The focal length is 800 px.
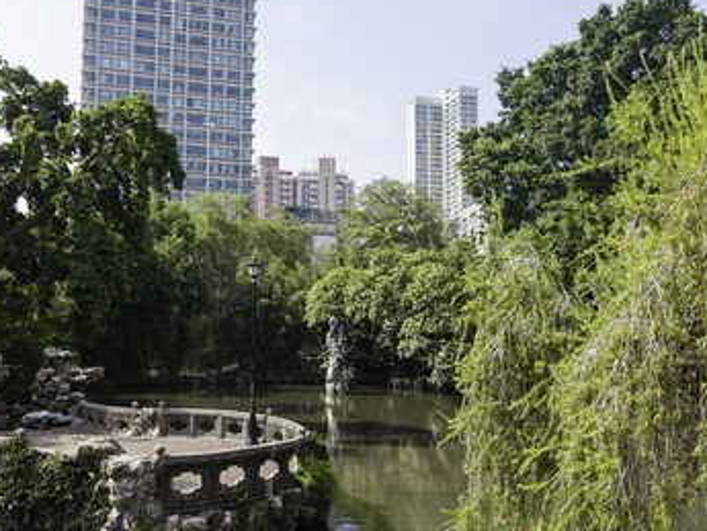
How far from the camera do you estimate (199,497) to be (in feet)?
42.1

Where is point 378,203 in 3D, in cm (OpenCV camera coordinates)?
(161, -416, 5496)

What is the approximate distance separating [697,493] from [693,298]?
198 centimetres

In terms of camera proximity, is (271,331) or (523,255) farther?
(271,331)

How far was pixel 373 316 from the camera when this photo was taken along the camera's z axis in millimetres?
39607

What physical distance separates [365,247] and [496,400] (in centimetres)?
4336

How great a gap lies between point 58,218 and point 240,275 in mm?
23948

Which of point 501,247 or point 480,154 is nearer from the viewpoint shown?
point 501,247

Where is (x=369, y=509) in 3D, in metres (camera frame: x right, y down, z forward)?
(0.34, 5.15, 16.91)

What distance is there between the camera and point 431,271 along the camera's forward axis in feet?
123

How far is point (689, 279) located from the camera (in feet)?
23.4

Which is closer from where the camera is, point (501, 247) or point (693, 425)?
point (693, 425)

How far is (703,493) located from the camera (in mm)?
7732

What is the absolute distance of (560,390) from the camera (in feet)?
26.9

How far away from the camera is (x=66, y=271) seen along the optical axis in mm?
24975

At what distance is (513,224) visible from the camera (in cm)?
3068

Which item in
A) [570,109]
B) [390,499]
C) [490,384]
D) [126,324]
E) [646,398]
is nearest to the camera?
[646,398]

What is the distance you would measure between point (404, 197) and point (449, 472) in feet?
115

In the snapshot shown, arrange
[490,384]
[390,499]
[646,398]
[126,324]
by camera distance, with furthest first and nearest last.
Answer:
[126,324], [390,499], [490,384], [646,398]

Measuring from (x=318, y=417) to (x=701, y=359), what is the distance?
25991mm

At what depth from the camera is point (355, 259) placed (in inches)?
1967

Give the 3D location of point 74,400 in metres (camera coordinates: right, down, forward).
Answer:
(-7.51, 3.65, 21.06)

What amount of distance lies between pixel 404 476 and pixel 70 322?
13.1 metres
